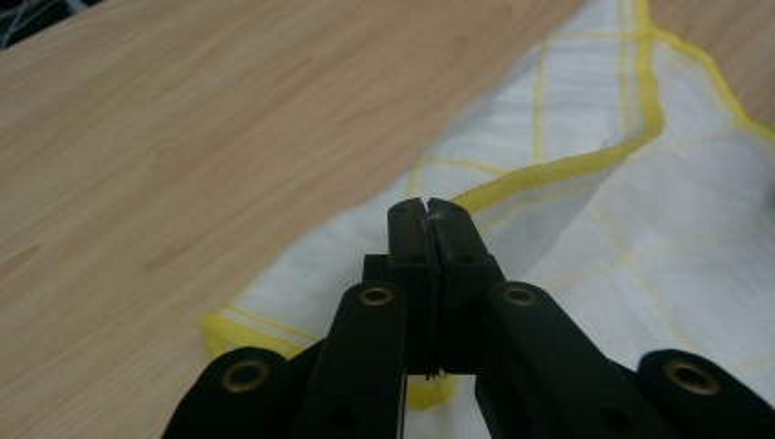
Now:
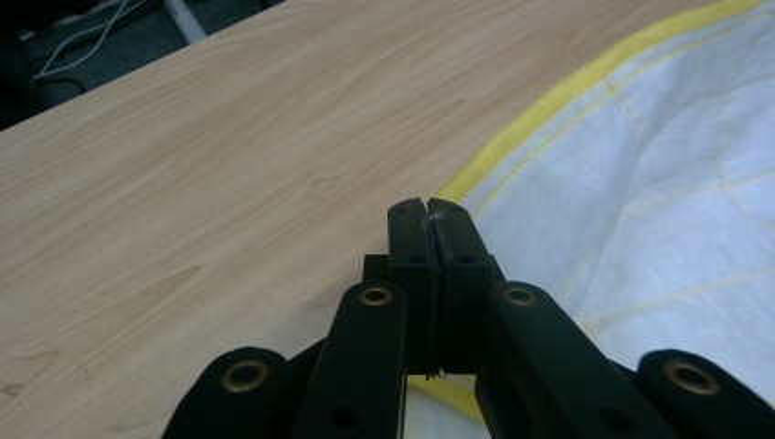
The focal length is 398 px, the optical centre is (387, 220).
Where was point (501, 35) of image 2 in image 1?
out of view
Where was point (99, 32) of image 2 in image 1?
out of view
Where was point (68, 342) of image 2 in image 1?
out of view
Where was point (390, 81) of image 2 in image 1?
[241, 49]
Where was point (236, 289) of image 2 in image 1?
[76, 262]
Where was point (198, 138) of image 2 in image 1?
[44, 123]
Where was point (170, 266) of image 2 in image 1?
[7, 250]
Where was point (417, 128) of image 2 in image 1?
[264, 90]
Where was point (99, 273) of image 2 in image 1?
out of view
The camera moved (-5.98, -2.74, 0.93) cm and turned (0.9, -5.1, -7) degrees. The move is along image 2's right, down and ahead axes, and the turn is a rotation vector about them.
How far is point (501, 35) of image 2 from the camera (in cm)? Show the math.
Same point in image 1: out of view, so can't triangulate
Estimated depth ~ 27.2 cm
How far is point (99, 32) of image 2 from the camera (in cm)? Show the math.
Same point in image 1: out of view, so can't triangulate
Estimated depth ~ 155.2 cm
